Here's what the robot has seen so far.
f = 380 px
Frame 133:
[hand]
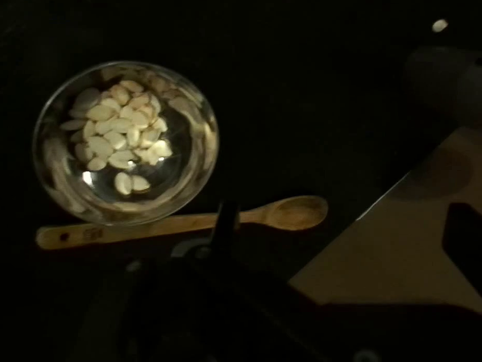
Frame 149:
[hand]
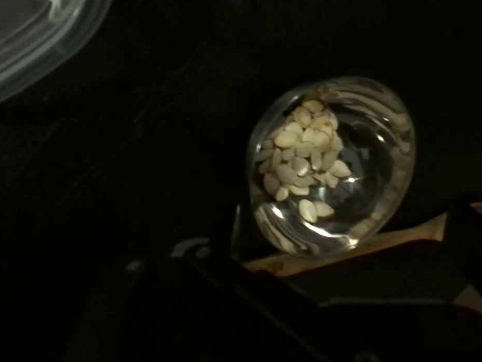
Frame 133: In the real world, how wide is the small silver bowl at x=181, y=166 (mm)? Roughly 120 mm.
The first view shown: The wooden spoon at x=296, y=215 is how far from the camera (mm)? I'd say 446 mm.
